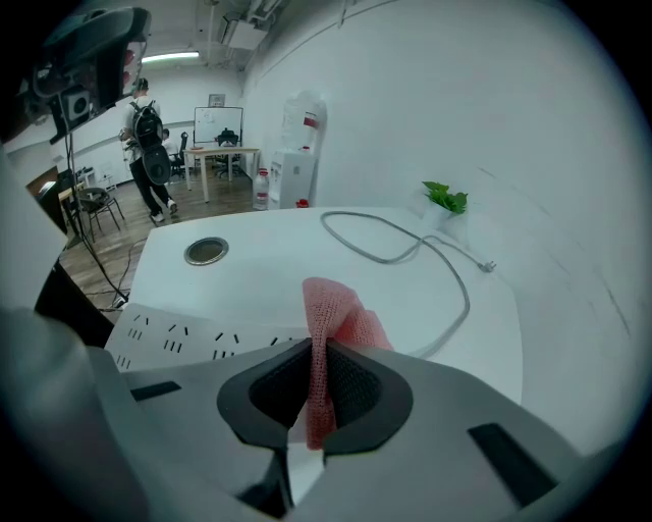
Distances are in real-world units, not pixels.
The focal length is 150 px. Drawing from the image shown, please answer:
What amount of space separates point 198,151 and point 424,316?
299.6cm

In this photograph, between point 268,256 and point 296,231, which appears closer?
point 268,256

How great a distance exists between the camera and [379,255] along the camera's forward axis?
0.296 meters

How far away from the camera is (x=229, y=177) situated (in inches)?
119.00

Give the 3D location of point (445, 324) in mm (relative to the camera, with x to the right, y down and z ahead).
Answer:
(187, 96, 192)

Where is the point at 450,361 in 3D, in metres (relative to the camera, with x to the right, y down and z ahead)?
(0.164, 0.129, 0.146)

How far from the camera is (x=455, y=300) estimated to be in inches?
9.54

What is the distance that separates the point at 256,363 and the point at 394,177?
2.965 feet

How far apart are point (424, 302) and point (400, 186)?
694 mm

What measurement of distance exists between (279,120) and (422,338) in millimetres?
2467

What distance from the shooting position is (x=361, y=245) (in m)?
0.310

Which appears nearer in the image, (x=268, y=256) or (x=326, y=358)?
(x=326, y=358)

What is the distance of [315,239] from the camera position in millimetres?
287

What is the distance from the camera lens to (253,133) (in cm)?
245.8

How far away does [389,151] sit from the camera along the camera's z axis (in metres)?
0.680

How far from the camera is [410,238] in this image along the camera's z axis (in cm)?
40.8

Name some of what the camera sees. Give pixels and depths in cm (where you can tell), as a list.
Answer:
- flat white multi-socket power strip (183, 335)
- folded pink knitted cloth (342, 316): 11.3 cm
- white table (265, 260): 21.5 cm
- grey cable (408, 251)

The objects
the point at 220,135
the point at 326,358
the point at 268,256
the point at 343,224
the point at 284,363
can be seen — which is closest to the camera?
the point at 284,363
